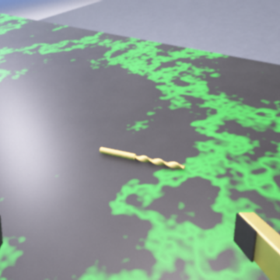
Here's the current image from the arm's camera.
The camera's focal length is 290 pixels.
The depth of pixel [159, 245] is 7 in.
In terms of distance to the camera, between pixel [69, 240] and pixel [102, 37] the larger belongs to pixel [102, 37].
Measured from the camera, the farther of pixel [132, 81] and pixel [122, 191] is pixel [132, 81].
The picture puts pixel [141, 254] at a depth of 7 in.
